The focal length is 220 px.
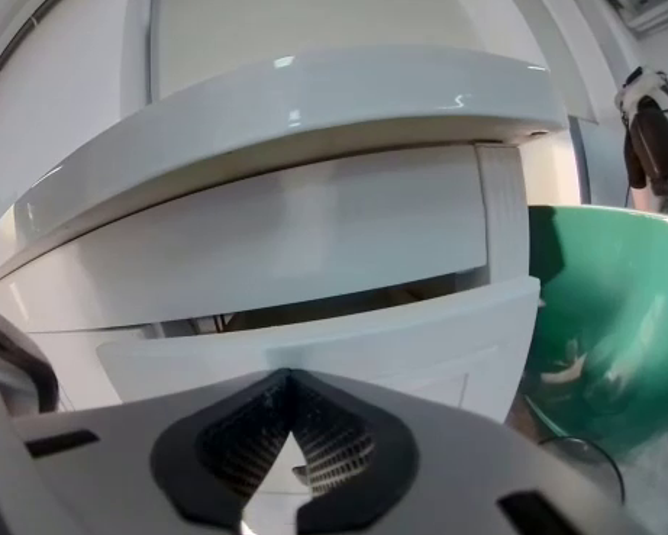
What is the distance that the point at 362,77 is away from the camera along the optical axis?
0.085 metres

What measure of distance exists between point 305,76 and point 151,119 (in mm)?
80

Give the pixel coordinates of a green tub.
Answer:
(633, 318)

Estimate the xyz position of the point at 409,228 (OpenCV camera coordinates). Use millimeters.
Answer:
(48, -25, 138)

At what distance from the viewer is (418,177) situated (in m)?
0.132

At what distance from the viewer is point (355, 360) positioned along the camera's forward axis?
107 millimetres

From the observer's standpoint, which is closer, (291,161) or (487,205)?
(291,161)

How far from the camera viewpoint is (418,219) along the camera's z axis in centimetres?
13.7

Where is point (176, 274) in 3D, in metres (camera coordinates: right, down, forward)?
(-0.106, 0.005, 0.125)

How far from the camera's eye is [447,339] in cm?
11.2

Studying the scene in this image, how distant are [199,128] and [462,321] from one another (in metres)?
0.165

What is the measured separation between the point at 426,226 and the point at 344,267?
6.0 centimetres

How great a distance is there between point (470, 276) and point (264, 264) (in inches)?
6.27

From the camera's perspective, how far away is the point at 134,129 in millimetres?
74

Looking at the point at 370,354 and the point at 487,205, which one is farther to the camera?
the point at 487,205

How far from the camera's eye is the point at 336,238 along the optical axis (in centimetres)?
13.4

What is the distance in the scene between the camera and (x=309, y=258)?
0.133 metres
